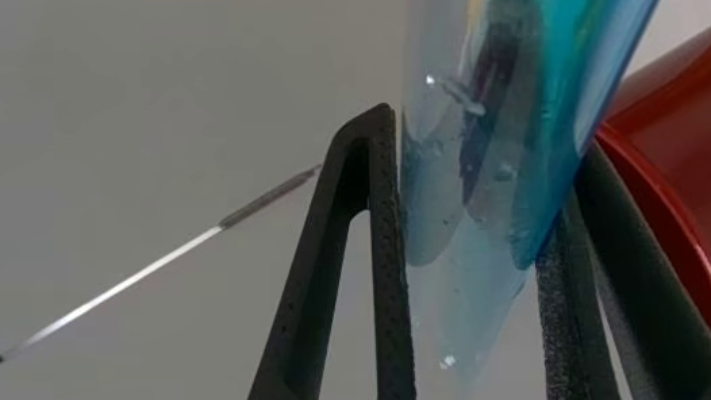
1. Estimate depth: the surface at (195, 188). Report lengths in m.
0.426 metres
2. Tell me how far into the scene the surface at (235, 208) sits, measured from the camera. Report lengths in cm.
42.8 centimetres
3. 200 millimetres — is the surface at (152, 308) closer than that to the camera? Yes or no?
no
